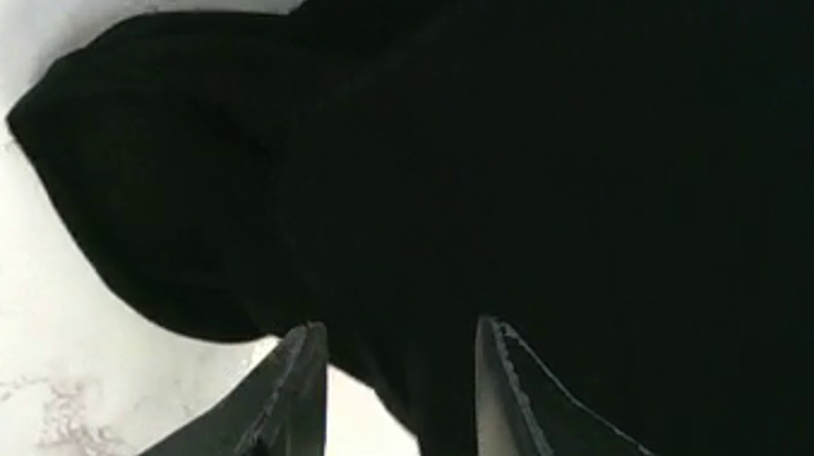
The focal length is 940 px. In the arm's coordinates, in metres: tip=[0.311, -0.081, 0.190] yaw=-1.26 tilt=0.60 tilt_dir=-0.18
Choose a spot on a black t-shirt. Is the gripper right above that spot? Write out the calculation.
Black t-shirt: pixel (755, 176)
Spot straight below the gripper: (251, 122)
Error right in the picture ≈ 0.119 m
Error up in the picture ≈ -0.005 m
Picture right, in the arm's axes = (cos(yaw), sin(yaw)) = (cos(-1.26), sin(-1.26)) = (0.306, -0.952)
Picture up, in the arm's axes = (-sin(yaw), cos(yaw)) = (0.952, 0.306)
Move = error right × picture right + error up × picture up = 0.119 × (0.306, -0.952) + (-0.005) × (0.952, 0.306) = (0.032, -0.115) m
New position = tip + move = (0.311, -0.081) + (0.032, -0.115) = (0.343, -0.196) m
Distance to move = √(0.032² + (-0.115)²) = 0.119 m
Lined up (within 0.02 m)? 0.119 ≥ 0.02, so no
